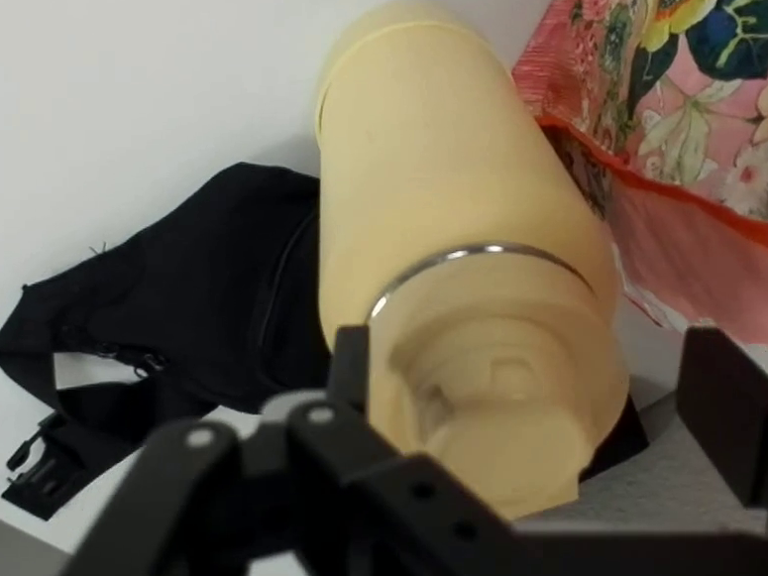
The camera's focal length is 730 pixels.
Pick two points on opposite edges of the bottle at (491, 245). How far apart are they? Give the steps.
True span ≈ 8.3 cm
Edge pixels: (324, 330), (583, 199)
Span in pixels = √((583 - 324)² + (330 - 199)²) = 290 px
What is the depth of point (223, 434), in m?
0.114
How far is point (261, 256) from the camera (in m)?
0.365
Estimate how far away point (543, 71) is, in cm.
35.9
